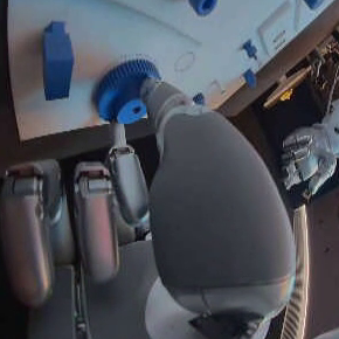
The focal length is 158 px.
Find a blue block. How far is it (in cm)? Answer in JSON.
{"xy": [57, 60], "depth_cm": 5.2}
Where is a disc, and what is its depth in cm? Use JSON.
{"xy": [127, 90], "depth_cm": 12.3}
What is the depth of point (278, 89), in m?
1.249
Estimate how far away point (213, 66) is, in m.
0.183
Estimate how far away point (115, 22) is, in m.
0.077
